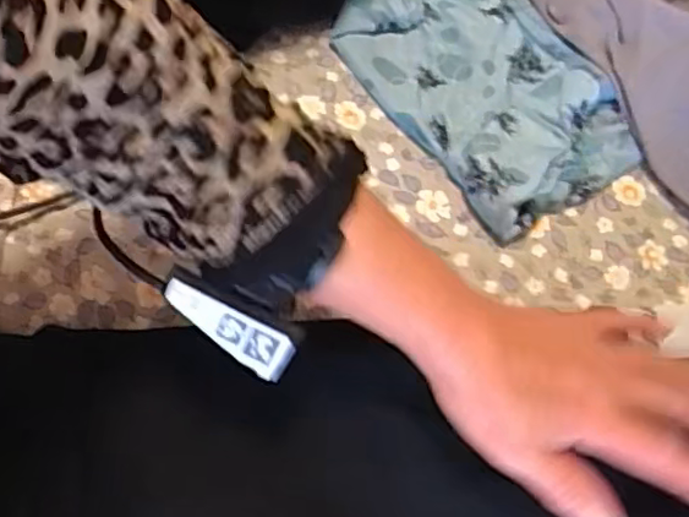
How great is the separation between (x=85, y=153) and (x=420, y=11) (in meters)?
0.313

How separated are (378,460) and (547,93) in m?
0.272

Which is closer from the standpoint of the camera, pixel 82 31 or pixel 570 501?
pixel 82 31

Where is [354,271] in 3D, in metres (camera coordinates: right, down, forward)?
(0.004, 0.006, 0.330)

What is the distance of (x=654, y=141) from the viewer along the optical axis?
19.38 inches

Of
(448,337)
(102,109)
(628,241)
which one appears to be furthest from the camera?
(628,241)

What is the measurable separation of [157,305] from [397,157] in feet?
0.607

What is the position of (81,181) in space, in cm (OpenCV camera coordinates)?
(-11.5, -3.4, 31.1)

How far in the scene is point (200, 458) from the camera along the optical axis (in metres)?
0.389

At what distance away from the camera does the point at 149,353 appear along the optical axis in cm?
40.0

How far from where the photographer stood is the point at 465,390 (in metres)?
0.348

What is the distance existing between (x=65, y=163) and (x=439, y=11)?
1.085 feet

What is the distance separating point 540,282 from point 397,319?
155 millimetres

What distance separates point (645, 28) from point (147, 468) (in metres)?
0.422

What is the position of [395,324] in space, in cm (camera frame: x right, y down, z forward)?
(2.4, 3.0, 34.1)

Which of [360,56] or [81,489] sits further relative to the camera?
[360,56]

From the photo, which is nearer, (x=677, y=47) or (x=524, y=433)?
(x=524, y=433)

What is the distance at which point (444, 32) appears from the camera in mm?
530

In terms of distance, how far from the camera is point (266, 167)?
11.84 inches

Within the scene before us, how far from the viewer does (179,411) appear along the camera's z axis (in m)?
0.391

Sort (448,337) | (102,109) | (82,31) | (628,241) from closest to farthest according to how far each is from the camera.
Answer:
(82,31), (102,109), (448,337), (628,241)

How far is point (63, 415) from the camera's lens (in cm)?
37.5

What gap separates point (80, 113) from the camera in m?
0.278
